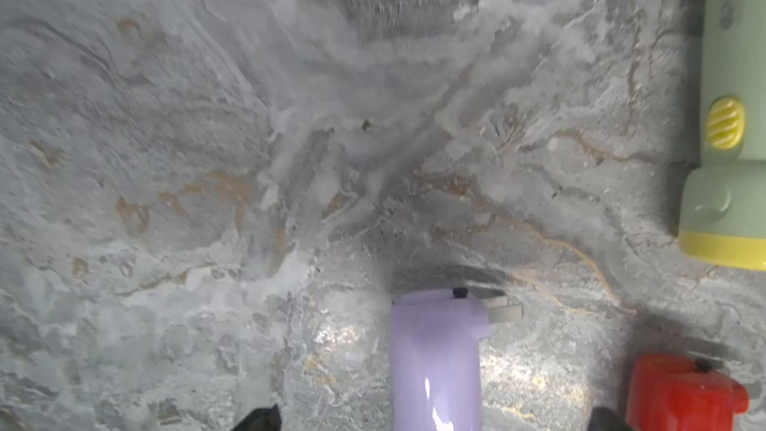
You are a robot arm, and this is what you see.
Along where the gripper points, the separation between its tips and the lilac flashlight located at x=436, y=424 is three centimetres.
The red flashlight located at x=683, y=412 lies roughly eleven centimetres from the fingertips.
